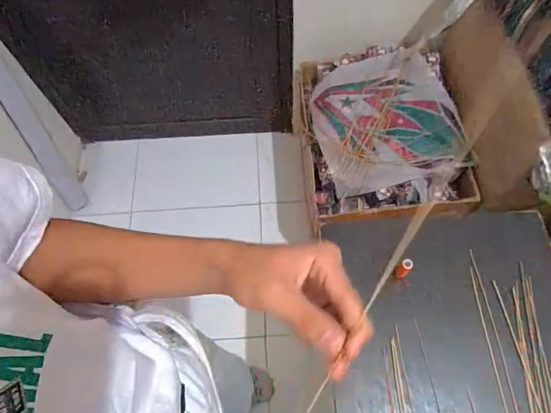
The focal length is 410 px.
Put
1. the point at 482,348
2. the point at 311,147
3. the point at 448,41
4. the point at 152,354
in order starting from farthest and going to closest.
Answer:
the point at 311,147, the point at 448,41, the point at 482,348, the point at 152,354

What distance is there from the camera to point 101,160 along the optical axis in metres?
1.804

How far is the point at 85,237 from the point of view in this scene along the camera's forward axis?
391 millimetres

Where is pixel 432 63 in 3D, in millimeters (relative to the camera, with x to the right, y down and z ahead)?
(465, -422, 1221)

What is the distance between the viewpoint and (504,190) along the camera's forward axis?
3.371ft

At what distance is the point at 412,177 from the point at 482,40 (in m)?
0.366

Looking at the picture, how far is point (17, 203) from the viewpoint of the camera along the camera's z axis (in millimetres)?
349

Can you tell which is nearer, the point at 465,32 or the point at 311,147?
the point at 465,32

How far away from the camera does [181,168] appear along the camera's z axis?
5.852ft

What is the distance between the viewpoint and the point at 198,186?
5.699 feet

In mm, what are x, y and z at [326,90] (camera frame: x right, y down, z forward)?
(152, -348, 1243)

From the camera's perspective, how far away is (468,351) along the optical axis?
641 millimetres

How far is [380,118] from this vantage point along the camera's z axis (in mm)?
1165

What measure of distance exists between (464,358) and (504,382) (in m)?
0.061

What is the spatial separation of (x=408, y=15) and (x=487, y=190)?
0.658 meters

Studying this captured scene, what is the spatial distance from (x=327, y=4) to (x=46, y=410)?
1475 millimetres

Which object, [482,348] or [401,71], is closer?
[482,348]

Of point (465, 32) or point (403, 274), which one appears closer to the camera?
point (403, 274)

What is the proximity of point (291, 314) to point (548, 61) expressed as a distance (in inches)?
33.22

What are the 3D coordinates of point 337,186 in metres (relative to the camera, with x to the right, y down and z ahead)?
(0.169, -0.054, 1.114)

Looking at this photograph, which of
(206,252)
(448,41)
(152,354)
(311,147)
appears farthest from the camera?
(311,147)

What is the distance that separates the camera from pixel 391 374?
64.8 centimetres

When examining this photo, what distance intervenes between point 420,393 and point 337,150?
0.685 metres
